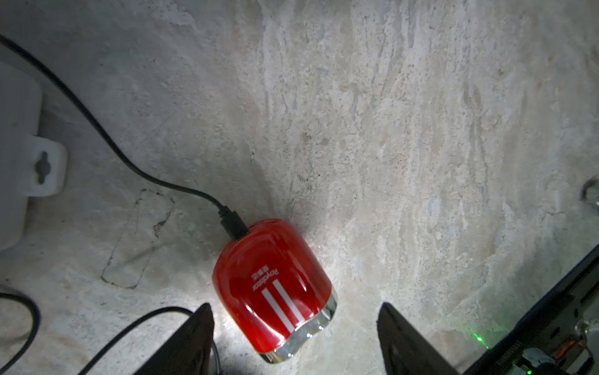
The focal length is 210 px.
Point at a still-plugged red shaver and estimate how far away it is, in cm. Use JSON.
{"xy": [272, 289], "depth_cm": 10.8}
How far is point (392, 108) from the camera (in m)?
0.156
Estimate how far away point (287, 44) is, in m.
0.134
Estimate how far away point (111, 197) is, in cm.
11.6
